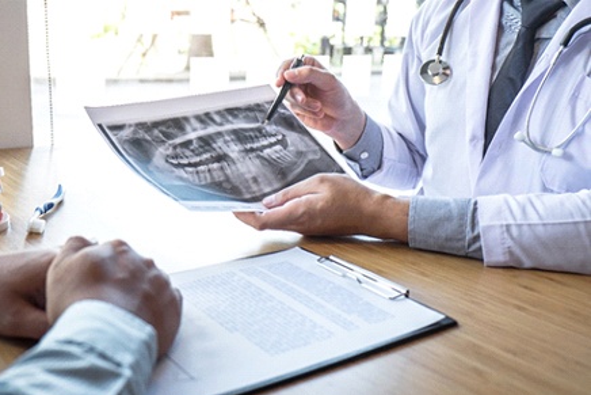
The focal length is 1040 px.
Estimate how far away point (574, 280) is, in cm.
118.7
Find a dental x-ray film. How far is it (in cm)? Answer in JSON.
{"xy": [214, 145], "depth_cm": 131.1}
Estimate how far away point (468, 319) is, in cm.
106.8
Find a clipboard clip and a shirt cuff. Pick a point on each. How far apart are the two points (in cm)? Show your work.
Clipboard clip: at (363, 277), depth: about 112.7 cm
Shirt cuff: at (109, 334), depth: about 88.2 cm
Difference across the image: about 24.4 cm
Depth difference = 112.7 - 88.2 = 24.5 cm
Distance = sqrt(difference across the image^2 + depth difference^2) = sqrt(24.4^2 + 24.5^2) = 34.6 cm
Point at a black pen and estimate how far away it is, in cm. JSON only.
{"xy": [282, 92], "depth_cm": 138.6}
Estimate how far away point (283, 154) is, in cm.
135.1
